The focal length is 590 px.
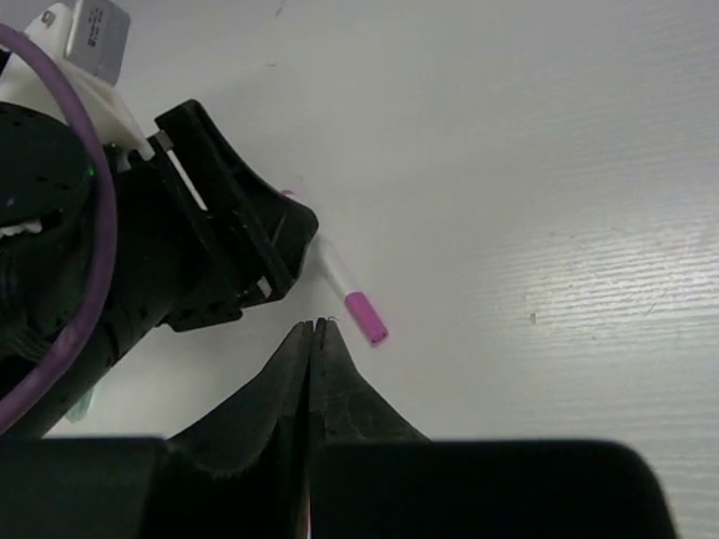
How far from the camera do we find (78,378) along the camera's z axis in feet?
0.648

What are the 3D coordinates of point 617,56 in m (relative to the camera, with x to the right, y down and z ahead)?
(0.148, -0.122, 0.335)

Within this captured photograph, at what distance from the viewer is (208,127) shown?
25.4cm

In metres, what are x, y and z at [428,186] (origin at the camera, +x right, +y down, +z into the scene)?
(0.041, -0.050, 0.352)

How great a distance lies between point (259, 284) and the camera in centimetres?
26.4

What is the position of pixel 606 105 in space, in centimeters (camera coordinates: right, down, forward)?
(13.7, -9.1, 32.8)

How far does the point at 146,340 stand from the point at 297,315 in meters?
0.116

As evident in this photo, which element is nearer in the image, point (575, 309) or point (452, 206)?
point (575, 309)

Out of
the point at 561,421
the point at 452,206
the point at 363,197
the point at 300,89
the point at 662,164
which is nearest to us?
the point at 561,421

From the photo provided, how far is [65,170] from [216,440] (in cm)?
10.8

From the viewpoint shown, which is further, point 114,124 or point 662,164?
point 662,164

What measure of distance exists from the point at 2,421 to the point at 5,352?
0.065ft

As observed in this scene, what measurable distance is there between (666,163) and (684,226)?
36 mm

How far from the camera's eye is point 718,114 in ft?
0.997

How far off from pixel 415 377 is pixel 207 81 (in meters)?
0.292

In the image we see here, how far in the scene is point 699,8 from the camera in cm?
32.7

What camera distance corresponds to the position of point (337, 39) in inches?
16.54

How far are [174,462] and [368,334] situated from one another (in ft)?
0.969

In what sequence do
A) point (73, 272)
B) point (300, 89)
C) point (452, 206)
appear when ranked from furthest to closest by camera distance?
point (300, 89) > point (452, 206) > point (73, 272)

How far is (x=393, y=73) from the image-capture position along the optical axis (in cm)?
39.0

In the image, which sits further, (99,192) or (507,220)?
(507,220)

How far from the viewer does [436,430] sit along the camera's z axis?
0.304 meters

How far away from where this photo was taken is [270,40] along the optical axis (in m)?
0.446
